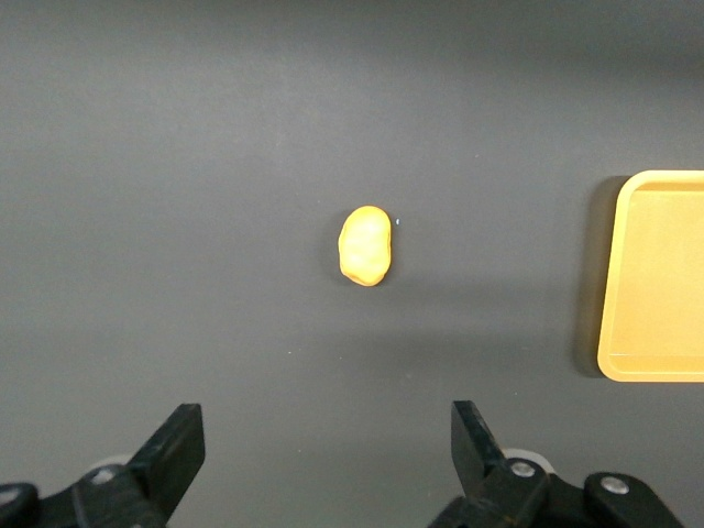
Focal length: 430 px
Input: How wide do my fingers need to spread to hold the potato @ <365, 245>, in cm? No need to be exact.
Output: About 6 cm.
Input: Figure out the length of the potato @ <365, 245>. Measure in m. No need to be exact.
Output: About 0.09 m.
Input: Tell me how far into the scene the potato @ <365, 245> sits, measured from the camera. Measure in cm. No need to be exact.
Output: About 48 cm.
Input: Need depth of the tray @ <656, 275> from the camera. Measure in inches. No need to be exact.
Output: About 21 in.
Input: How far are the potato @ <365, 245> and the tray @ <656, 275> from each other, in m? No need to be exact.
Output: About 0.38 m.
